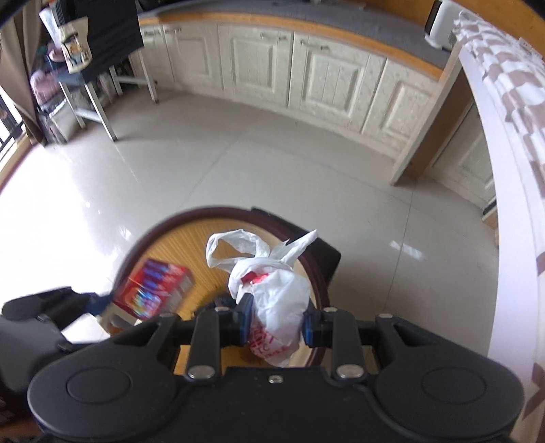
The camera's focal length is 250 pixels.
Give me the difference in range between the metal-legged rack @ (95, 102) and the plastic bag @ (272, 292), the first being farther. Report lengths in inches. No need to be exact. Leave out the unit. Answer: 26
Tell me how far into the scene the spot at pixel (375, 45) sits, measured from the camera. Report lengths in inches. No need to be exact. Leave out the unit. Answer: 24
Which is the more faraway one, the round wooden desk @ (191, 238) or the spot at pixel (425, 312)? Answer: spot at pixel (425, 312)
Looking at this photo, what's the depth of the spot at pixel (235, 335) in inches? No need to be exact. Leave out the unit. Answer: 4
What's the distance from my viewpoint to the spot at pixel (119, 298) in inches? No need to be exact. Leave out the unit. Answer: 7
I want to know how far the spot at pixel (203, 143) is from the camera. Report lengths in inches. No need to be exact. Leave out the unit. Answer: 40
